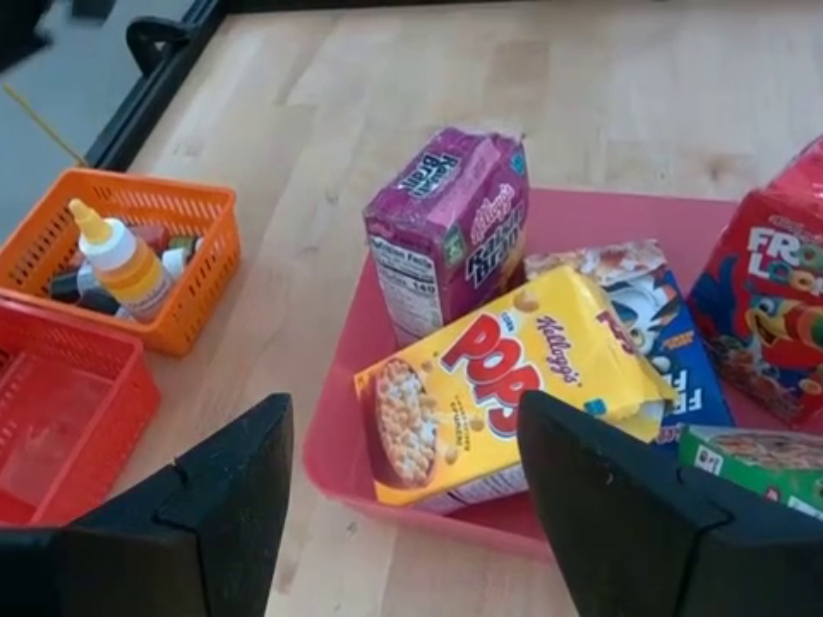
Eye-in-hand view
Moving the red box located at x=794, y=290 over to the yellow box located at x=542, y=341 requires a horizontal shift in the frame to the left.
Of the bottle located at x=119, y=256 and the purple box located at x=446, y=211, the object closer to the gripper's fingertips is the purple box.
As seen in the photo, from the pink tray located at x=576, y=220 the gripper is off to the left.
